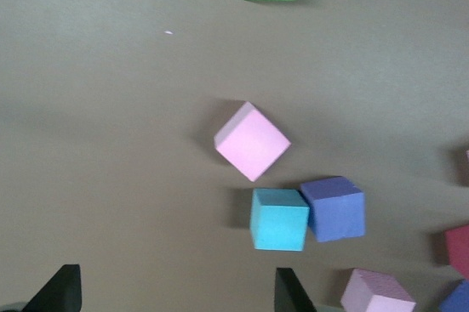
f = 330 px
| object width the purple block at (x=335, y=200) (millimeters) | 64 |
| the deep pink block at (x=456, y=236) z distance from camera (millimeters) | 457 |
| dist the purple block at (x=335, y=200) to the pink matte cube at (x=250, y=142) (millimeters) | 128 |
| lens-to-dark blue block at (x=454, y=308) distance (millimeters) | 484 |
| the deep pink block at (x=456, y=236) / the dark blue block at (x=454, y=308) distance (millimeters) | 116 |
